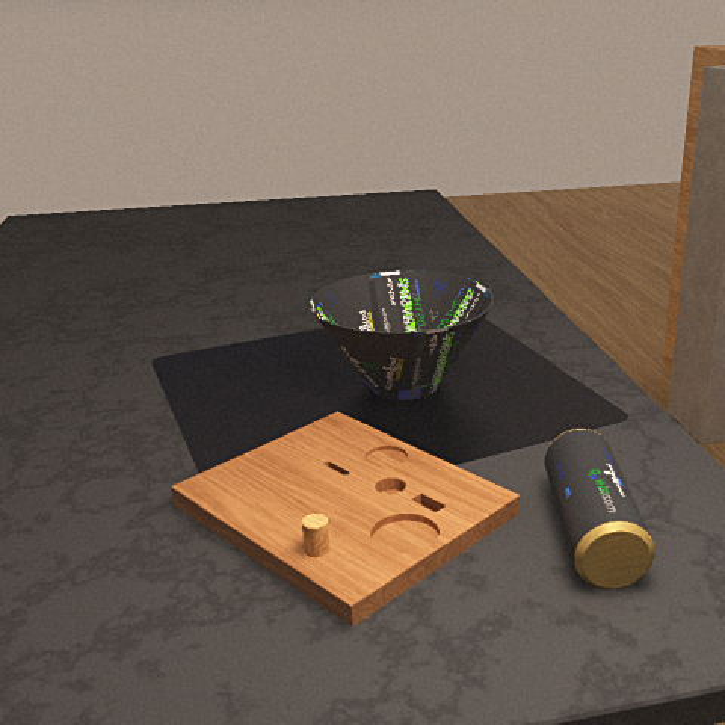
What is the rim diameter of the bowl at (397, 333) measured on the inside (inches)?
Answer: 6.7
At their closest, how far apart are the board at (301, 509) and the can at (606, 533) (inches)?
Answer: 1.0
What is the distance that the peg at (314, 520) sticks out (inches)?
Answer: 0.9
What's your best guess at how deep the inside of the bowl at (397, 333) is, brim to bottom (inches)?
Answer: 3.3
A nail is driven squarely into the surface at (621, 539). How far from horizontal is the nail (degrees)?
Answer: 0
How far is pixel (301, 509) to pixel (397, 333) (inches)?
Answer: 7.4
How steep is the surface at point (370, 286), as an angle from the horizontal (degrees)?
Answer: 60
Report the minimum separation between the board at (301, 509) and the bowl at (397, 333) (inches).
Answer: 2.1
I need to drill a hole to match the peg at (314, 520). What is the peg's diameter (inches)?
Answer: 0.7
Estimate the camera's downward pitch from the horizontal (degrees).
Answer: 24
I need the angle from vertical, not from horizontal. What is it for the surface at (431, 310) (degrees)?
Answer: 31
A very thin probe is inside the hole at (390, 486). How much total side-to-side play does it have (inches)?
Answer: 1.0
